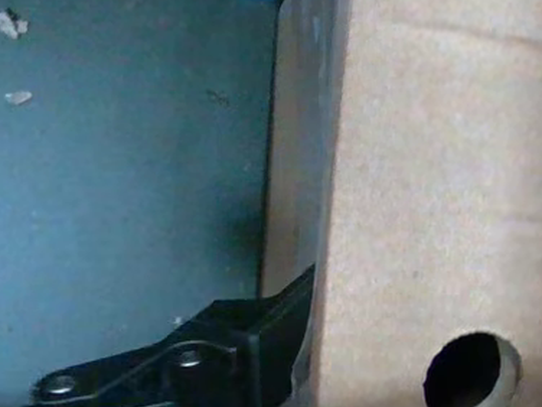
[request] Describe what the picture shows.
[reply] A brown cardboard box with a round hole fills the right side, with a black mechanical part with metal screws at the bottom and a blue-grey surface with small white scraps on the left.
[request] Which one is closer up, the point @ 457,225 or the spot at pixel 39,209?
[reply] The point @ 457,225.
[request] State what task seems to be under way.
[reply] Possibly gripping or handling a cardboard box
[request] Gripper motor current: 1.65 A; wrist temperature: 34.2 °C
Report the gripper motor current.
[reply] 1.65 A
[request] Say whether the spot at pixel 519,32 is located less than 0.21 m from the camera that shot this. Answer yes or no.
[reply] Yes.
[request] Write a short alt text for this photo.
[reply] Cardboard box beside a black gripper
